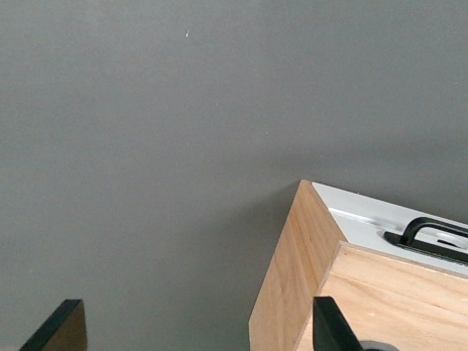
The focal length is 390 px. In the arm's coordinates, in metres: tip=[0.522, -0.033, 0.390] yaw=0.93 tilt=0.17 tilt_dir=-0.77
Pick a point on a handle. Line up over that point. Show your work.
Handle: at (422, 222)
Spot straight below the gripper: (223, 146)
Error right in the picture ≈ 0.210 m
Error up in the picture ≈ -0.054 m
Picture right, in the arm's axes = (cos(yaw), sin(yaw)) = (cos(0.93), sin(0.93)) = (0.598, 0.802)
Picture up, in the arm's axes = (-sin(yaw), cos(yaw)) = (-0.802, 0.598)
Move = error right × picture right + error up × picture up = 0.210 × (0.598, 0.802) + (-0.054) × (-0.802, 0.598) = (0.169, 0.136) m
Target = tip + move = (0.522, -0.033) + (0.169, 0.136) = (0.691, 0.103) m
Distance to move = √(0.169² + 0.136²) = 0.217 m
Lined up already (within 0.02 m)? 0.217 ≥ 0.02, so no
